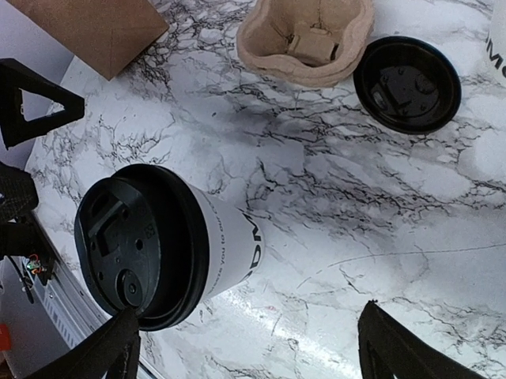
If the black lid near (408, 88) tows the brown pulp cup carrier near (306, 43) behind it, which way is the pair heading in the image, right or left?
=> right
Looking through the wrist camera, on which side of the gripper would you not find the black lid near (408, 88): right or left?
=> left
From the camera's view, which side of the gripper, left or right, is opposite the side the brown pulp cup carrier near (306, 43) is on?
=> left
